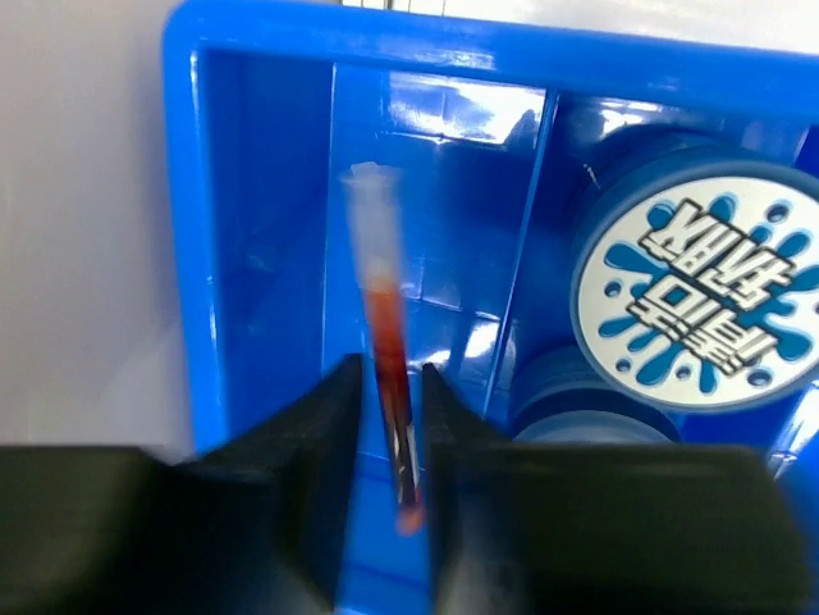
How far are you from the blue tray at (384,40)? Measure from the fingertips. (Unit: meters) Digits only. -> 0.086
